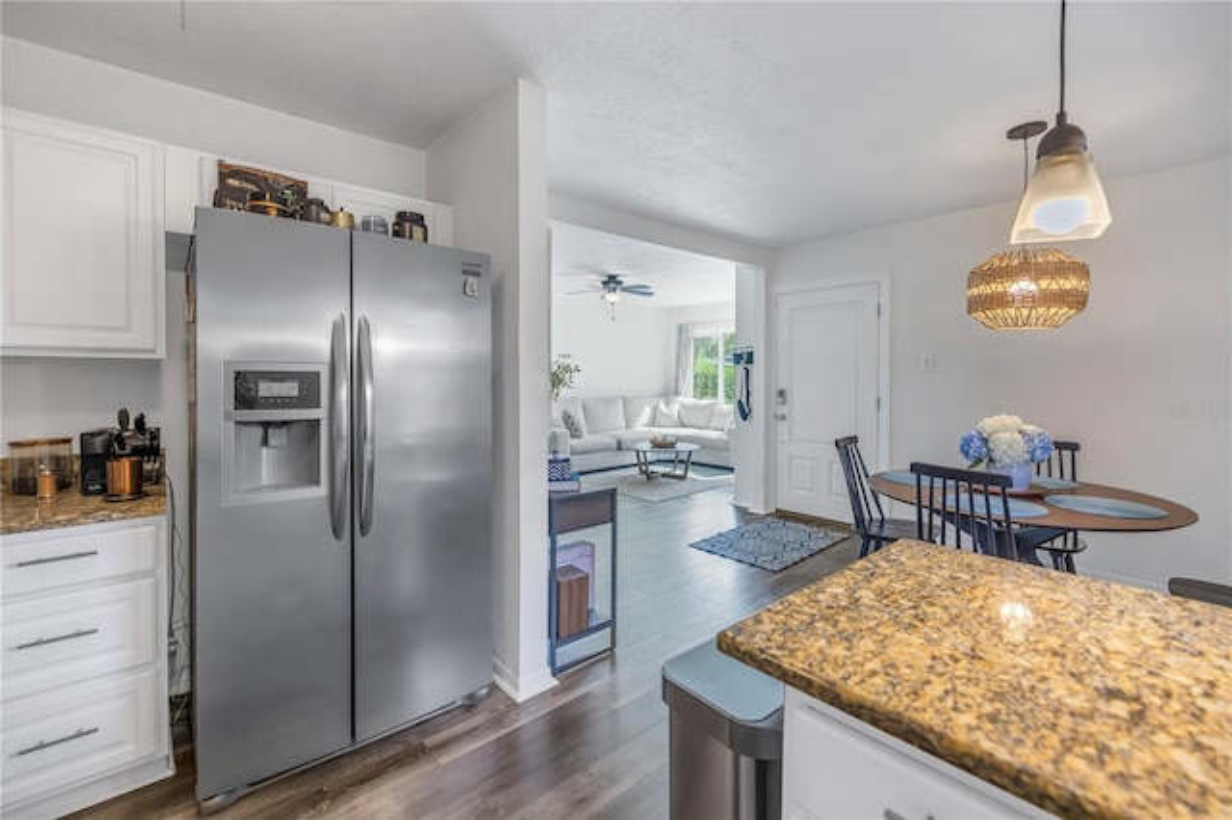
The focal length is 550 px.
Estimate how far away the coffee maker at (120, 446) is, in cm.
185.8
